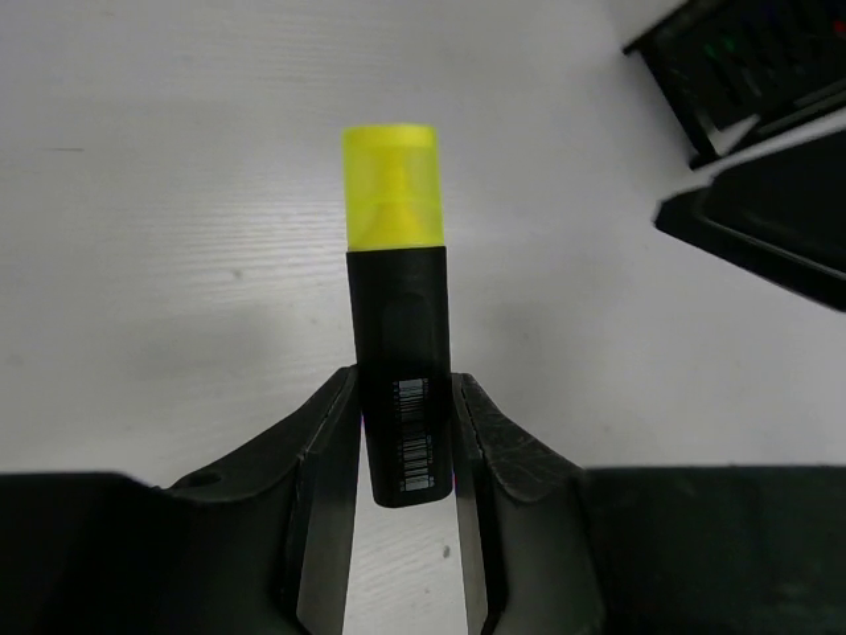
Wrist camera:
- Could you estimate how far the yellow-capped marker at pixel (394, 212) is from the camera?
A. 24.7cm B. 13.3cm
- B
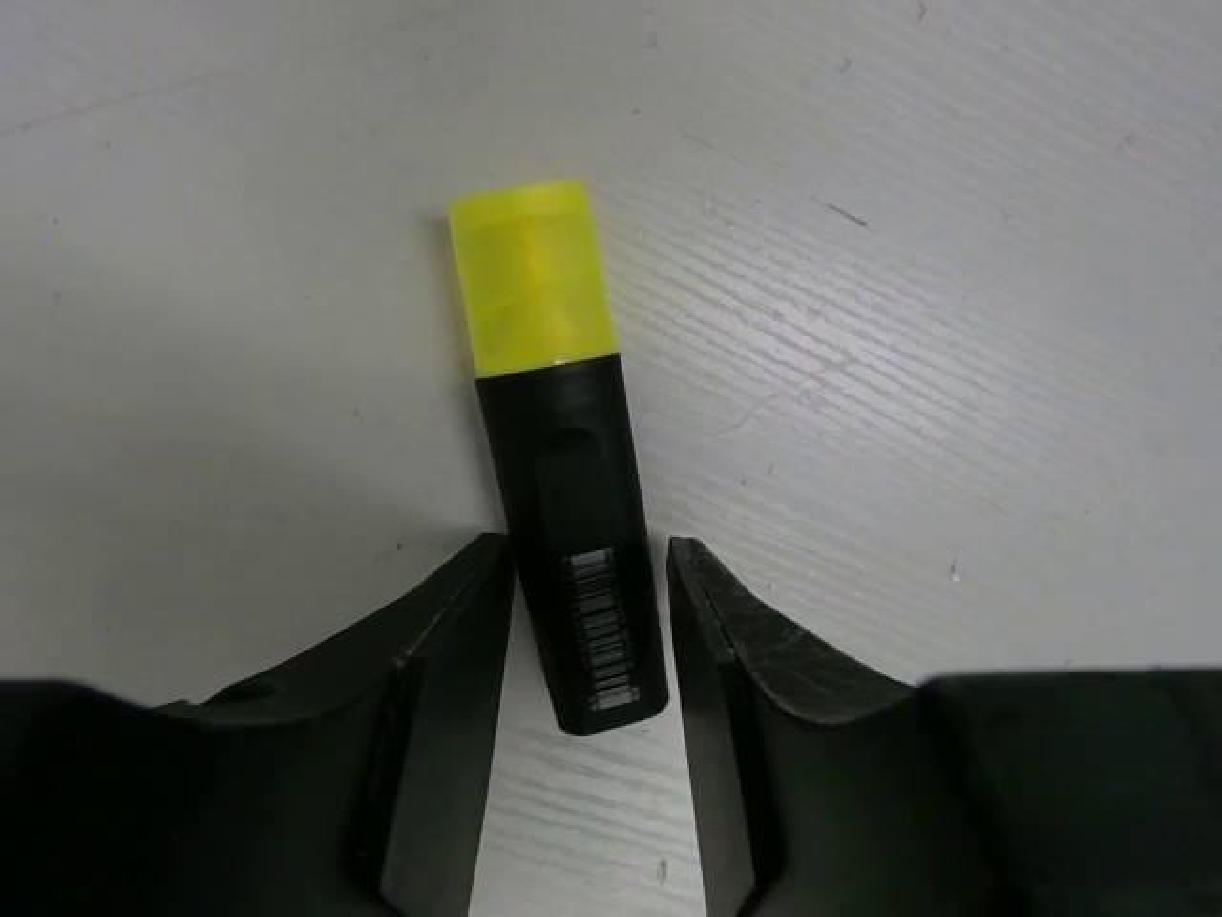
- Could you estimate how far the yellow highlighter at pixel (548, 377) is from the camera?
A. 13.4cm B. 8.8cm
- A
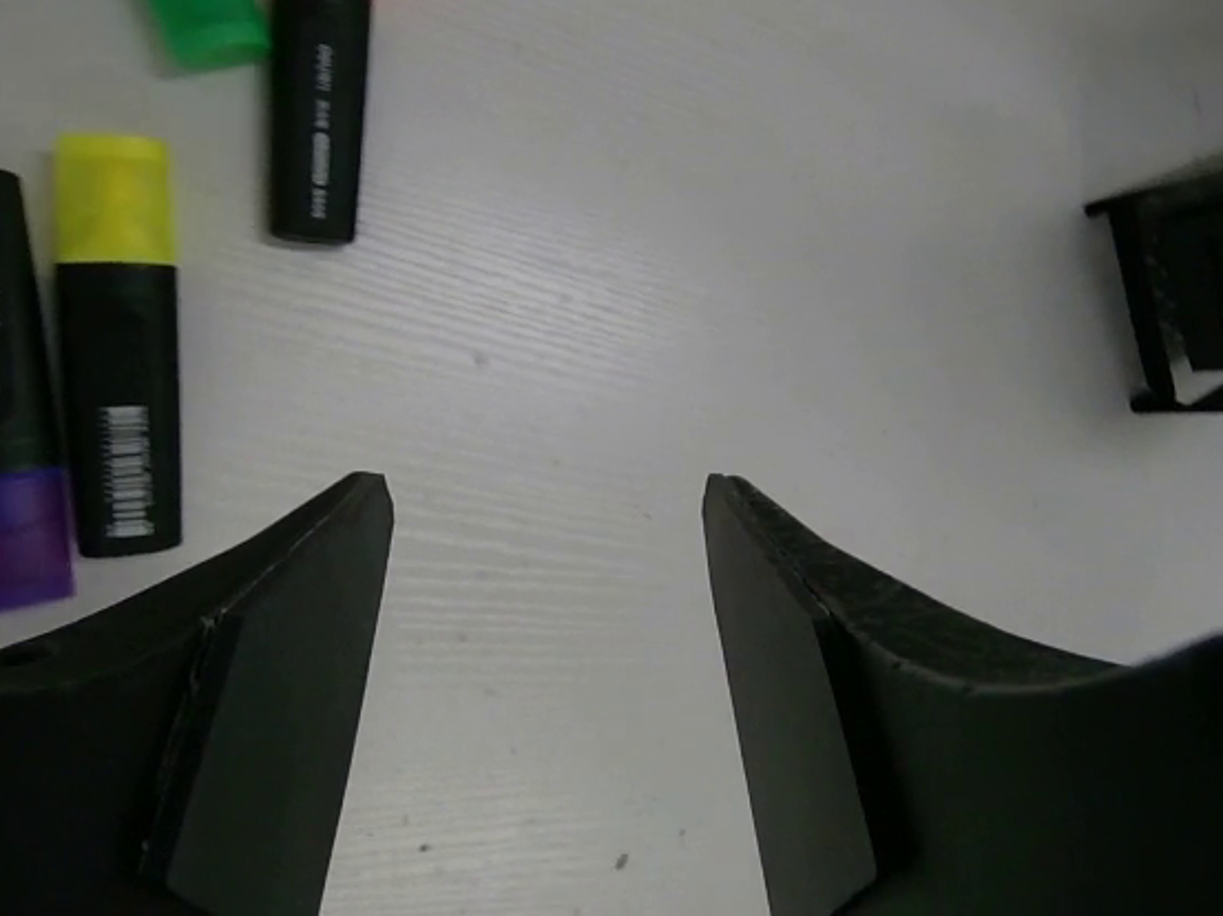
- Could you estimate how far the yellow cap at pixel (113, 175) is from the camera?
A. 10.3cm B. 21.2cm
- B
